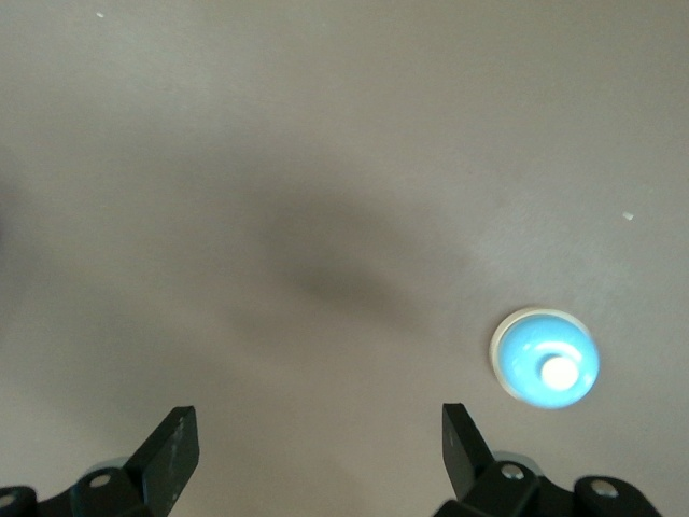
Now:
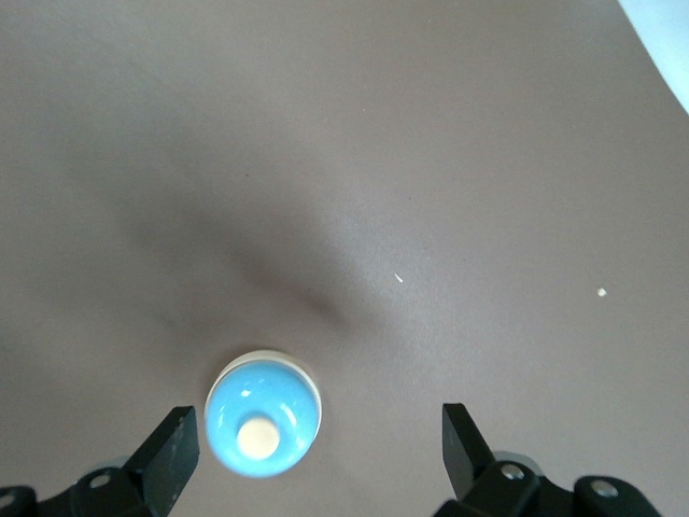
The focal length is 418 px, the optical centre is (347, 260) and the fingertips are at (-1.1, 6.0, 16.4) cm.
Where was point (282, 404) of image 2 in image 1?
[565, 343]
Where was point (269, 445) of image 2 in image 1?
[569, 376]
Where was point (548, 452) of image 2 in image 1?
out of view
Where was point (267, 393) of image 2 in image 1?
[549, 337]
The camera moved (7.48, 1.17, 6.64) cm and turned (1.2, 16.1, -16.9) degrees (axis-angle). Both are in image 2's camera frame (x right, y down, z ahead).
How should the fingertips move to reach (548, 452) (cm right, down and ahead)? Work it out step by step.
Match in image 1: out of view, so can't triangulate
Estimated depth ≈ 25.2 cm
Right of the camera ≈ 12.3 cm
Down from the camera ≈ 11.8 cm
From the fingertips = (right, down, depth) - fingertips = (12.3, 11.8, 25.2) - (-1.1, 6.0, 16.4) = (13.4, 5.8, 8.8) cm
Between the fingers? no
